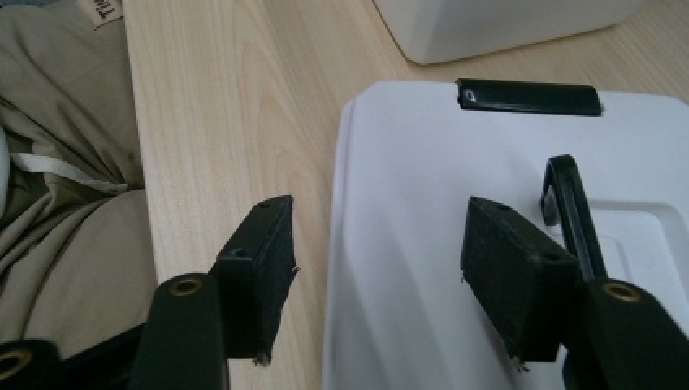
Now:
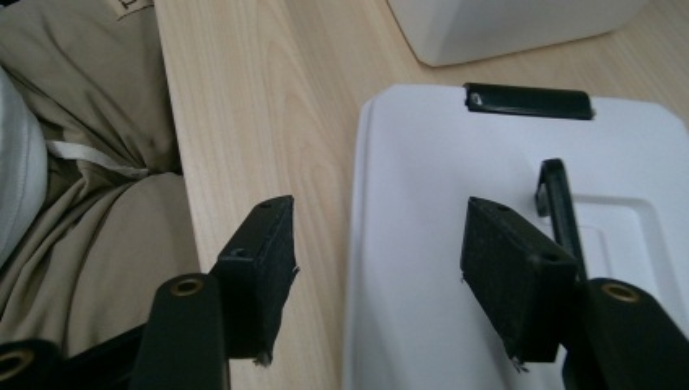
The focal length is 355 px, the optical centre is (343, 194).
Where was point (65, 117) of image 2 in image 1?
[35, 130]
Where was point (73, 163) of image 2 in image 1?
[41, 177]
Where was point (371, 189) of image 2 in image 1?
[351, 196]
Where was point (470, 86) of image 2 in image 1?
[462, 82]
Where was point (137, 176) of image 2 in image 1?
[114, 191]
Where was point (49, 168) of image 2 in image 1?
[12, 181]
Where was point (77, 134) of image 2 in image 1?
[47, 146]
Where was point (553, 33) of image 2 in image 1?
[551, 26]
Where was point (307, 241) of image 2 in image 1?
hidden
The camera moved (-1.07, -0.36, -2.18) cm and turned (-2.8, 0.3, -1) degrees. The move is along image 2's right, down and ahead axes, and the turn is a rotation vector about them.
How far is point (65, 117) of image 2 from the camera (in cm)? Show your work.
In image 1: (35, 130)
Lens distortion: small
Corrected for the turn = (35, 130) rotated by (2.8, -0.3, 1) degrees = (30, 106)
Parallax in x = 30 - 65 = -35 px
Pixels from centre = 30 - 343 = -313 px
Depth = (focal length × move right - pixels from centre × move ahead) / parallax = (355 × (-1.07) - (-313) × (-2.18)) / (-35) = (-379.85 - 682.34) / (-35) = -1062.19 / (-35) = 30.3 cm
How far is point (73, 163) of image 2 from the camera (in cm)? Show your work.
In image 1: (41, 177)
Lens distortion: small
Corrected for the turn = (41, 177) rotated by (2.8, -0.3, 1) degrees = (37, 154)
Parallax in x = 37 - 73 = -36 px
Pixels from centre = 37 - 343 = -306 px
Depth = (focal length × move right - pixels from centre × move ahead) / parallax = (355 × (-1.07) - (-306) × (-2.18)) / (-36) = (-379.85 - 667.08) / (-36) = -1046.93 / (-36) = 29.1 cm
